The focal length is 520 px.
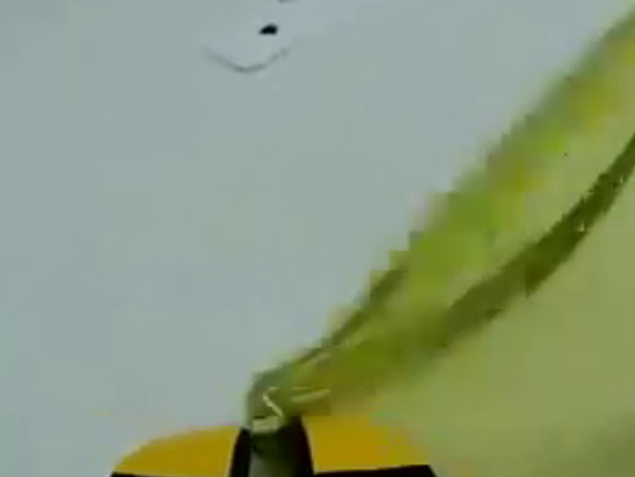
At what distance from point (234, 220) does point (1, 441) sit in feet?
0.372

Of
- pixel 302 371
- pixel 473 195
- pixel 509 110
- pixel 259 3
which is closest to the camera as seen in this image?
pixel 302 371

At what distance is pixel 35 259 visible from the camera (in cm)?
18.2

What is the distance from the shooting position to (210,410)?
0.141 m

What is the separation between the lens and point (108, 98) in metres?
0.242

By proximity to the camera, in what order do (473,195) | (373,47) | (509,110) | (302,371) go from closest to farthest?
(302,371) < (473,195) < (509,110) < (373,47)

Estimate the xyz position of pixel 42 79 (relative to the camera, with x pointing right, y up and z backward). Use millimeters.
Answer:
(-163, 93, -266)

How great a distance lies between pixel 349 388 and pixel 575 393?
6.0 centimetres

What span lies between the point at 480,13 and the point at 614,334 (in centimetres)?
19.5

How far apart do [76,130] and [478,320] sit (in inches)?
7.87

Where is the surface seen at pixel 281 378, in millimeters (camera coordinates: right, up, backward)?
(-9, -37, -133)

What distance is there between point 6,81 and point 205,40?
136mm

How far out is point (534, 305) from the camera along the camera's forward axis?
0.138 metres

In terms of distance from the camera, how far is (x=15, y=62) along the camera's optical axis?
0.287 metres

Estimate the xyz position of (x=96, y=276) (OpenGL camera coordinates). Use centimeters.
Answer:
(-7.9, -1.5, -17.4)

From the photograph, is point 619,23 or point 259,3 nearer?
point 619,23

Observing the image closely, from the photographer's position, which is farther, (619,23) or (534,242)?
(619,23)

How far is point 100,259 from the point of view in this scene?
0.179m

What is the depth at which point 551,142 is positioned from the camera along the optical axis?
173 millimetres

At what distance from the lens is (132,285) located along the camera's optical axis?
0.557ft

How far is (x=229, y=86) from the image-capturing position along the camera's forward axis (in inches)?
9.22

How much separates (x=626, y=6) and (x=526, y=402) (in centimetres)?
26.0

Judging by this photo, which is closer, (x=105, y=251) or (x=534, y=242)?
(x=534, y=242)
